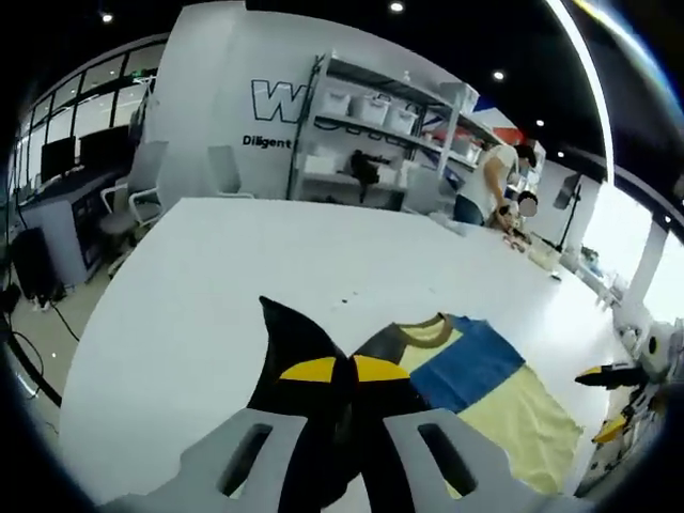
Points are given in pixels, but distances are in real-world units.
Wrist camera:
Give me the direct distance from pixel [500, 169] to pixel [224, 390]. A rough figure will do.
Roughly 1.8 m
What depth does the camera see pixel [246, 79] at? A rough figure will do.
Roughly 1.6 m
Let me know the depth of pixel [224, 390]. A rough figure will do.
Roughly 0.2 m
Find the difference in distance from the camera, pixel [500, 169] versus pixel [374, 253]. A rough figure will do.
Roughly 0.7 m
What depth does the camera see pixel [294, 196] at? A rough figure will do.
Roughly 1.9 m
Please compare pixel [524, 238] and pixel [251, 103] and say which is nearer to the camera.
Pixel [524, 238]
